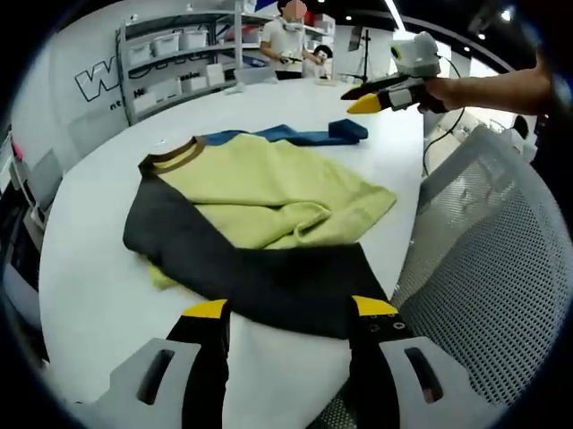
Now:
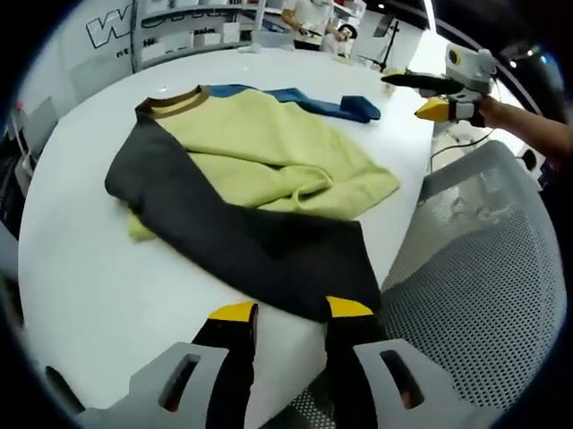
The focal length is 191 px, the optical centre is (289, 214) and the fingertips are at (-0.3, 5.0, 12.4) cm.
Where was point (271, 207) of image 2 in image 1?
[277, 246]
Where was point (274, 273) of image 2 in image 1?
[288, 303]
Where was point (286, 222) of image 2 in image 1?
[291, 255]
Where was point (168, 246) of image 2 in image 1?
[190, 291]
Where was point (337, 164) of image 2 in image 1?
[333, 193]
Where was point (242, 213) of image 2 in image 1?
[251, 254]
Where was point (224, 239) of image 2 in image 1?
[238, 279]
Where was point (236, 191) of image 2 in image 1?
[243, 236]
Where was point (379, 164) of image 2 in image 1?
[373, 183]
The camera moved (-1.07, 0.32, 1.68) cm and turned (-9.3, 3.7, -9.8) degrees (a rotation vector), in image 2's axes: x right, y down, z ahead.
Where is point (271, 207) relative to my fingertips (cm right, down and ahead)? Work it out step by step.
Same point in image 1: (277, 246)
Lens distortion: small
Without the rotation = (277, 246) rotated by (9.3, -3.7, 9.8) degrees = (262, 211)
Disparity in x = 262 - 271 = -9 px, too small to triangulate
Depth by eye ≈ 15.9 cm
Right of the camera = (x - centre x) * depth / focal length = (271 - 289) * 15.9 / 191 = -1.5 cm
Down from the camera = (y - centre y) * depth / focal length = (207 - 214) * 15.9 / 191 = -0.6 cm
Offset = (right, down, depth) - fingertips = (-1.5, -0.6, 15.9) - (-0.3, 5.0, 12.4) = (-1.2, -5.6, 3.5) cm
Would closing now pinch that exact spot? no
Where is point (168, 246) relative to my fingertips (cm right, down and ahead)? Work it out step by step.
Same point in image 1: (190, 291)
Lens distortion: too large to triangulate
Depth by eye ≈ 13.4 cm
Right of the camera ≈ -10.1 cm
Down from the camera ≈ 2.7 cm
Offset = (right, down, depth) - fingertips = (-10.1, 2.7, 13.4) - (-0.3, 5.0, 12.4) = (-9.8, -2.3, 1.0) cm
Would closing now pinch that exact spot? no
